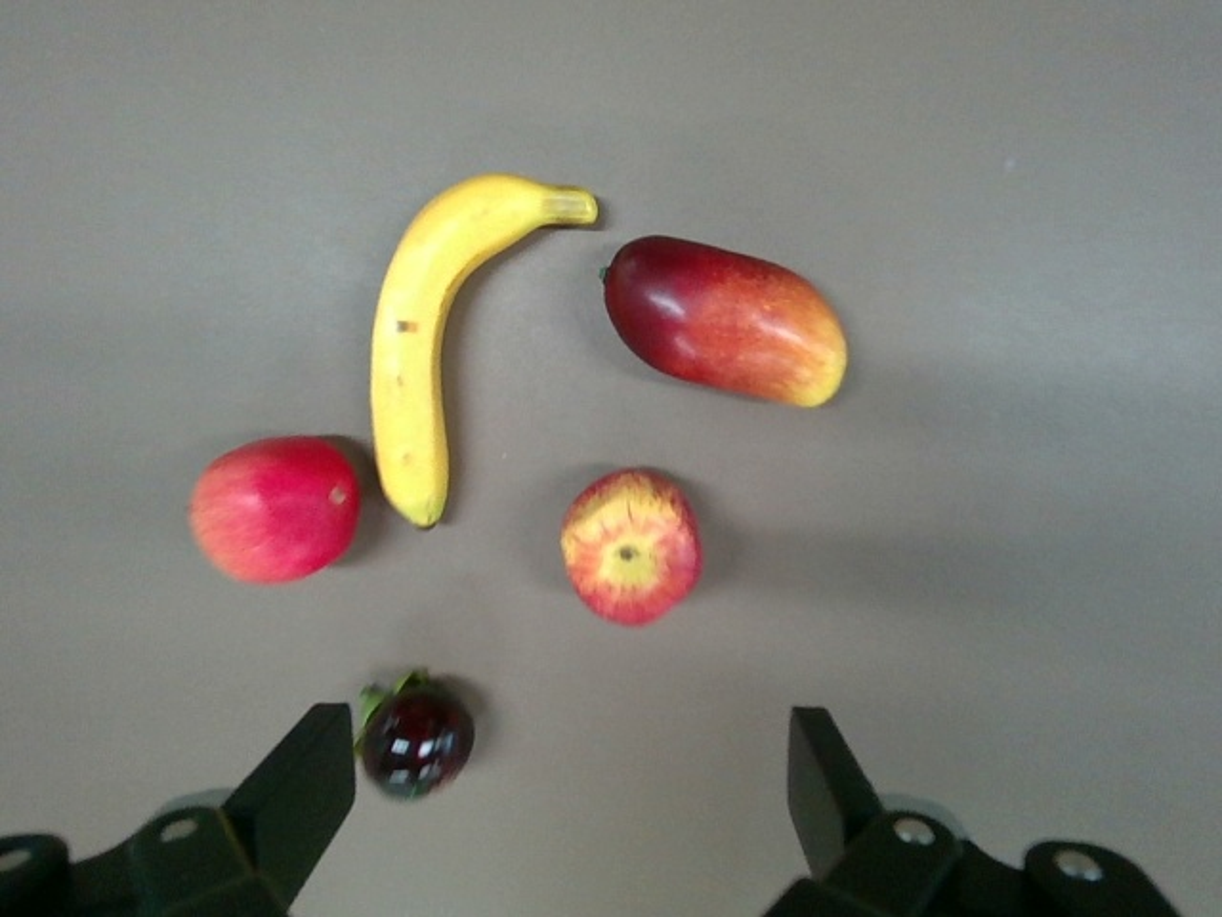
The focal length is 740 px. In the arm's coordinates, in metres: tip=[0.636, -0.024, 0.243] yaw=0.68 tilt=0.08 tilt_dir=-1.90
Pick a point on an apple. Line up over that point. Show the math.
Apple: pixel (631, 535)
Going straight down, the gripper lands at: (622, 549)
Offset right in the image ≈ 0.004 m
Offset up in the image ≈ 0.006 m
Image right, in the arm's axes = (cos(yaw), sin(yaw)) = (cos(0.68), sin(0.68)) = (0.778, 0.629)
Image up, in the arm's axes = (-sin(yaw), cos(yaw)) = (-0.629, 0.778)
Move = offset right × image right + offset up × image up = 0.004 × (0.778, 0.629) + 0.006 × (-0.629, 0.778) = (-0.001, 0.007) m
Target = tip + move = (0.636, -0.024) + (-0.001, 0.007) = (0.635, -0.017) m
Distance to move = √((-0.001)² + 0.007²) = 0.007 m
Lined up already (within 0.02 m)? 0.007 < 0.02, so yes
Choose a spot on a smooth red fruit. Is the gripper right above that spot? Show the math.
Smooth red fruit: pixel (715, 316)
Going straight down, the gripper lands at: (622, 549)
Offset right in the image ≈ 0.044 m
Offset up in the image ≈ 0.105 m
Image right, in the arm's axes = (cos(yaw), sin(yaw)) = (cos(0.68), sin(0.68)) = (0.778, 0.629)
Image up, in the arm's axes = (-sin(yaw), cos(yaw)) = (-0.629, 0.778)
Move = offset right × image right + offset up × image up = 0.044 × (0.778, 0.629) + 0.105 × (-0.629, 0.778) = (-0.032, 0.109) m
Target = tip + move = (0.636, -0.024) + (-0.032, 0.109) = (0.604, 0.085) m
Distance to move = √((-0.032)² + 0.109²) = 0.114 m
Lined up (within 0.02 m)? 0.114 ≥ 0.02, so no
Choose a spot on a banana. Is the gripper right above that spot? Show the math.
Banana: pixel (478, 218)
Going straight down, the gripper lands at: (622, 549)
Offset right in the image ≈ -0.068 m
Offset up in the image ≈ 0.155 m
Image right, in the arm's axes = (cos(yaw), sin(yaw)) = (cos(0.68), sin(0.68)) = (0.778, 0.629)
Image up, in the arm's axes = (-sin(yaw), cos(yaw)) = (-0.629, 0.778)
Move = offset right × image right + offset up × image up = -0.068 × (0.778, 0.629) + 0.155 × (-0.629, 0.778) = (-0.150, 0.078) m
Target = tip + move = (0.636, -0.024) + (-0.150, 0.078) = (0.486, 0.054) m
Distance to move = √((-0.150)² + 0.078²) = 0.169 m
Lined up (within 0.02 m)? 0.169 ≥ 0.02, so no
